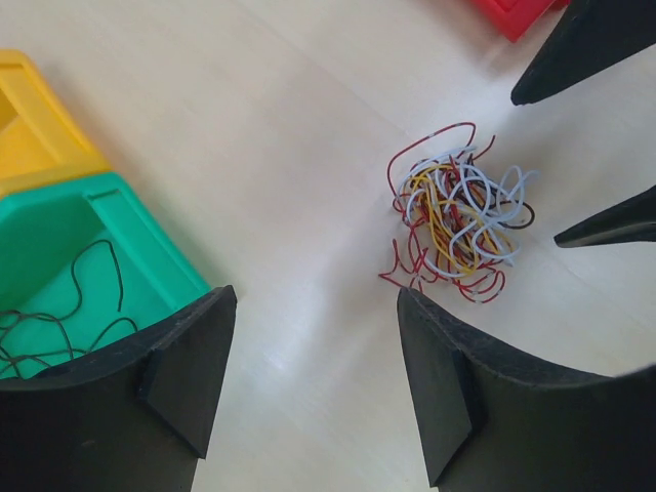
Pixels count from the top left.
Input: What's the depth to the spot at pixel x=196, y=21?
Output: 29.8 cm or so.
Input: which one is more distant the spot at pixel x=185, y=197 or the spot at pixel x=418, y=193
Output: Farther: the spot at pixel x=185, y=197
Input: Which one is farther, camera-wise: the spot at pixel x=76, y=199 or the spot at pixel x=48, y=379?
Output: I think the spot at pixel x=76, y=199.
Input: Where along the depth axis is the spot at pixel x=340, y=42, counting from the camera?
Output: I'd estimate 28.2 cm.
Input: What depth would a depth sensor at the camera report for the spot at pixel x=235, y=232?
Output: Its depth is about 28.6 cm.
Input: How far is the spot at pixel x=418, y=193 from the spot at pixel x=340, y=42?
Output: approx 12.9 cm
